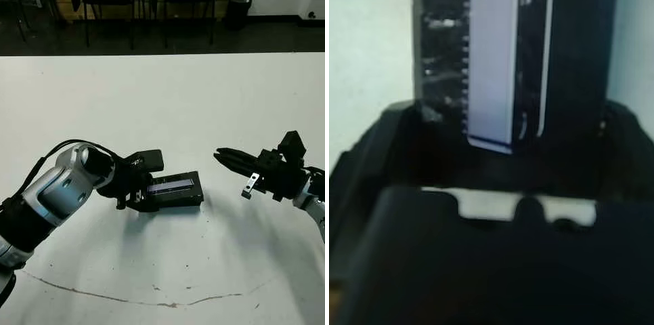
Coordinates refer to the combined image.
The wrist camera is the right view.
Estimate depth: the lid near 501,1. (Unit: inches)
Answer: 3 in
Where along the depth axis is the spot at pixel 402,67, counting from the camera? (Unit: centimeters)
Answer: 13 cm
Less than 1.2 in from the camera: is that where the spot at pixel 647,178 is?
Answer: no
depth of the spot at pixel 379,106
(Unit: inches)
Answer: 5 in
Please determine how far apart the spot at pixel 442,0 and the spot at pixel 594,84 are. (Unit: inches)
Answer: 2 in
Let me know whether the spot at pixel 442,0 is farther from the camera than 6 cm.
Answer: yes
